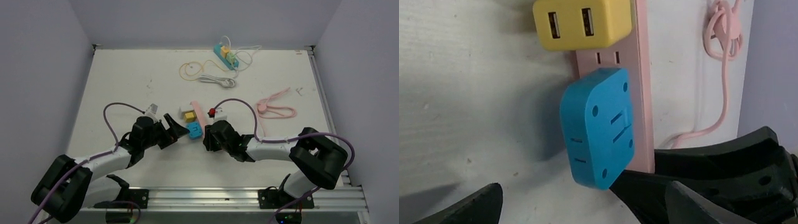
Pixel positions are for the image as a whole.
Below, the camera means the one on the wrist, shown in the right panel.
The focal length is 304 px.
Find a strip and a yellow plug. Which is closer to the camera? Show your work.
Strip: pixel (639, 65), depth ≈ 18.6 cm
Yellow plug: pixel (581, 18), depth ≈ 14.0 cm
Depths: 14.0 < 18.6
Answer: yellow plug
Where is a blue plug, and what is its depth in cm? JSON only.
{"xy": [596, 127], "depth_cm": 16.7}
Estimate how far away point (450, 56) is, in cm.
14.0
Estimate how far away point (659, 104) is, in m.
0.327
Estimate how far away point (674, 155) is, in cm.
24.8
